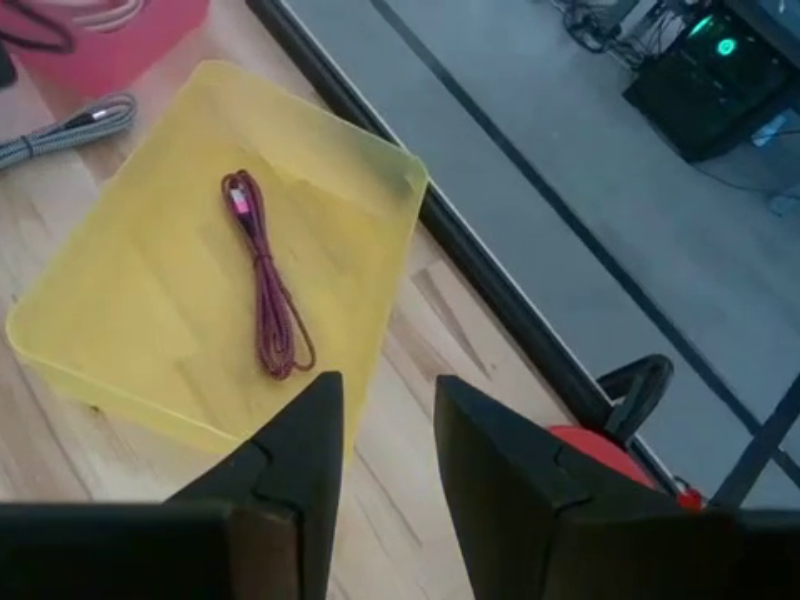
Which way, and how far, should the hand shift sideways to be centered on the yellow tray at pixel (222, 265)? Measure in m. Approximately 0.095 meters to the left.
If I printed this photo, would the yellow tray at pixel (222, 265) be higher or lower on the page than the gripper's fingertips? In the photo, the yellow tray at pixel (222, 265) appears higher than the gripper's fingertips.
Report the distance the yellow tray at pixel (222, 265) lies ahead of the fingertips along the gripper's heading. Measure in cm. About 28.0 centimeters, forward only.
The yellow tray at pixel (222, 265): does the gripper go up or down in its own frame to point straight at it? It's down.
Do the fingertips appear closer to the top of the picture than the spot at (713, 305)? No.
